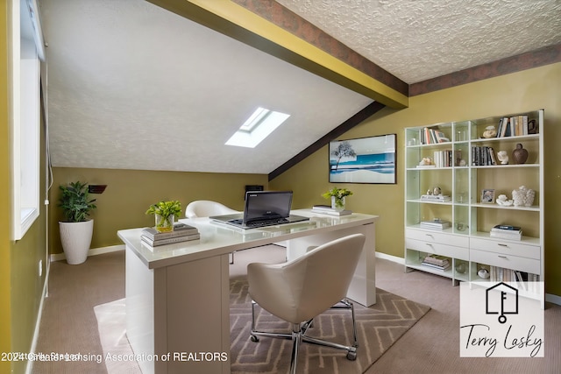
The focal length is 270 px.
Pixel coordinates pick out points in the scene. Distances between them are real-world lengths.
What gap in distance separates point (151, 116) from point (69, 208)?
66.2 inches

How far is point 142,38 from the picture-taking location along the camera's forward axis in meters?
2.12

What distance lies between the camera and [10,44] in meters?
1.00

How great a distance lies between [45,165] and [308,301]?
2999 millimetres

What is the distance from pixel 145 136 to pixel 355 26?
269 centimetres

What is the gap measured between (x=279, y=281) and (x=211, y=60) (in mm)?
2087

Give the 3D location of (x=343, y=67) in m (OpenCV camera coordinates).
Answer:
(0.58, -1.11, 2.49)

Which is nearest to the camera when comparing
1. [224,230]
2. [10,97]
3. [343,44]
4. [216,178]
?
[10,97]

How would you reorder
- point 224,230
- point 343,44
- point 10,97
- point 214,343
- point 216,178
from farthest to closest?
point 216,178
point 343,44
point 224,230
point 214,343
point 10,97

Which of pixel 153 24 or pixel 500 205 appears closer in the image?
pixel 153 24

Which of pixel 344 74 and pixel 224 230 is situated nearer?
pixel 224 230

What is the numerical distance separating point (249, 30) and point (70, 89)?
191 cm

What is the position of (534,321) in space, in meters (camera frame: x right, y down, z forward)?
(2.07, 1.10, 2.20)

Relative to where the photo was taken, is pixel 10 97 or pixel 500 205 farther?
pixel 500 205

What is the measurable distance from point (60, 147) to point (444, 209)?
4.75 meters

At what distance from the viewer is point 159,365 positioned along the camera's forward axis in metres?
1.28

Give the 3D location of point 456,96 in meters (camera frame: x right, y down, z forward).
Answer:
(2.05, -1.05, 3.15)

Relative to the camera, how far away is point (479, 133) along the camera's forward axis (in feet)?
9.85

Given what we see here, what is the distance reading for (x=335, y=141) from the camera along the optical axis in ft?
14.6

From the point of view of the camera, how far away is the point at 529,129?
253 cm

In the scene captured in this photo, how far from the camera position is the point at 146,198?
14.2ft

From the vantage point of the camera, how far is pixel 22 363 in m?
1.33

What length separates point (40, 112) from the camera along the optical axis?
8.10 ft
